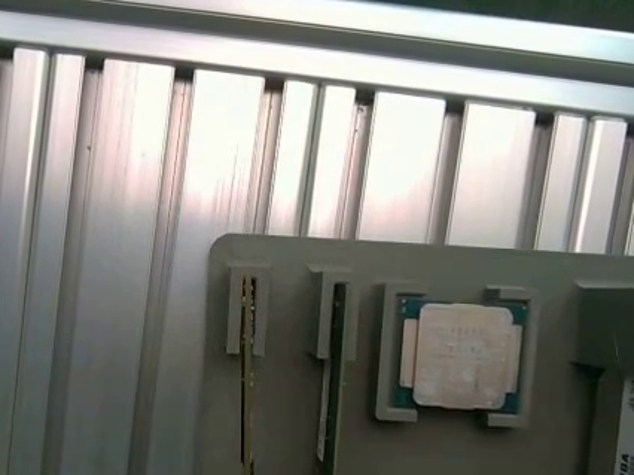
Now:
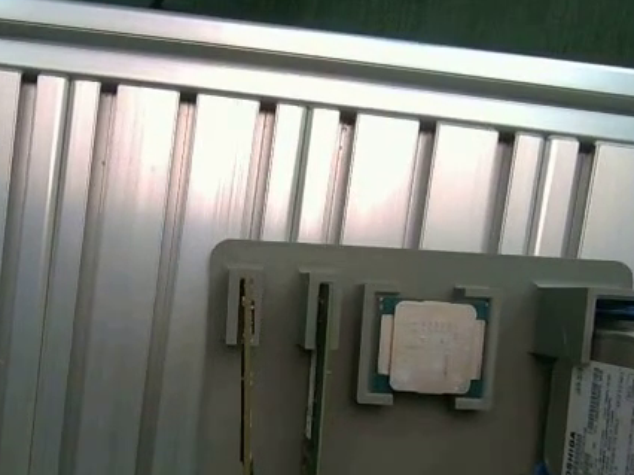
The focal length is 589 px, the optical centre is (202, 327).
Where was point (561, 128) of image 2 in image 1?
[607, 108]
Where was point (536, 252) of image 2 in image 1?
[577, 248]
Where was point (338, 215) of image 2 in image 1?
[354, 206]
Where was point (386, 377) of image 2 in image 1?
[409, 390]
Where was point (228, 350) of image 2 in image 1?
[229, 359]
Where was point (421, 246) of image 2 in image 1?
[448, 241]
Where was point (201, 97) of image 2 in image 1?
[199, 73]
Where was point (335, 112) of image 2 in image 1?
[351, 90]
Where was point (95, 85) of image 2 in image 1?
[79, 60]
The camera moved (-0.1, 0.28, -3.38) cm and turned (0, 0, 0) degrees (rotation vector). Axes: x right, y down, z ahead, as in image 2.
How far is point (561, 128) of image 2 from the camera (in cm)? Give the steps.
Same point in image 1: (607, 108)
Lens distortion: too large to triangulate
Depth ≈ 28.7 cm
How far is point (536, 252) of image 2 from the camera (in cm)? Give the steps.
Same point in image 1: (577, 248)
Lens distortion: small
Corrected for the turn = (577, 248) rotated by (0, 0, 0) degrees = (577, 248)
Parallax in x = 577 - 536 = 41 px
Pixels from centre = 577 - 202 = 375 px
Depth = (focal length × move right - pixels from centre × move ahead) / parallax = (589 × (-0.1) - 375 × (-3.38)) / 41 = (-58.9 - (-1267.5)) / 41 = 1208.6 / 41 = 29.5 cm
